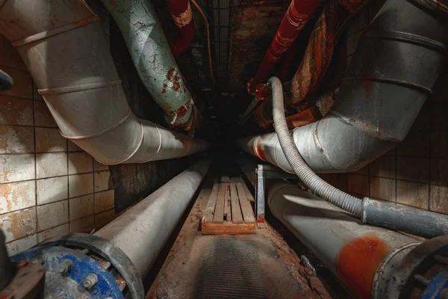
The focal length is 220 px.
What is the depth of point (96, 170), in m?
2.339
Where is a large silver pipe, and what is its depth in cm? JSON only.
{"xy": [154, 218], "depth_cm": 187.0}
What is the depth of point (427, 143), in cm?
200.5
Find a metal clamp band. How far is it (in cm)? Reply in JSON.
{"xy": [391, 82], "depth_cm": 144.7}
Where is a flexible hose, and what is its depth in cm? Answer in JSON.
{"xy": [301, 164], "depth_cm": 177.6}
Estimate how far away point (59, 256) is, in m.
1.201
